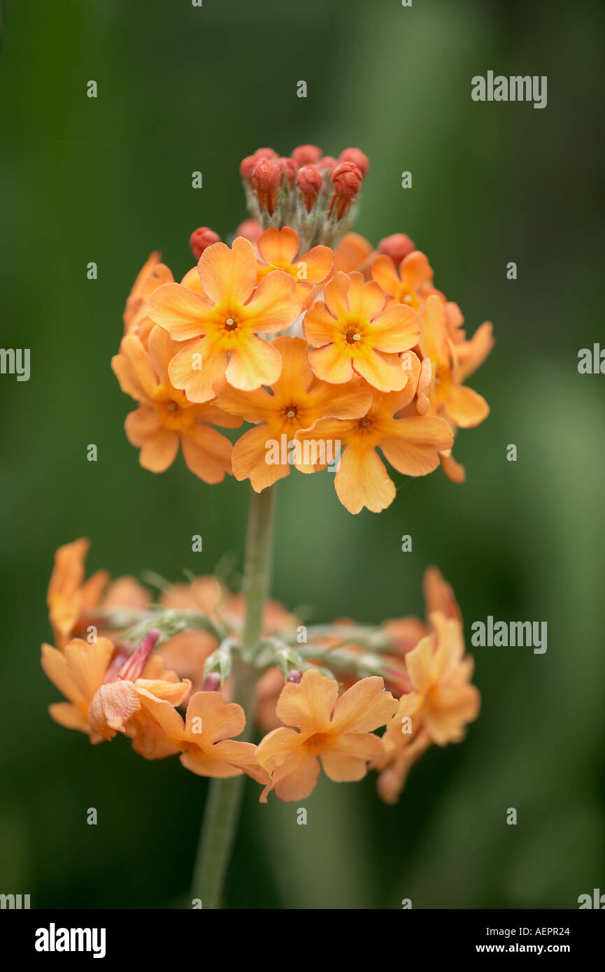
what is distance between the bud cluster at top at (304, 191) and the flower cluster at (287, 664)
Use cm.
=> 8 centimetres
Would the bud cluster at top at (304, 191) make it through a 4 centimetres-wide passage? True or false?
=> true
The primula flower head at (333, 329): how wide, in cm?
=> 6 centimetres
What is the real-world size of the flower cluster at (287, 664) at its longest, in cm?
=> 8 centimetres
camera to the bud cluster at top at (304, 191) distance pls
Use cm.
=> 24 centimetres
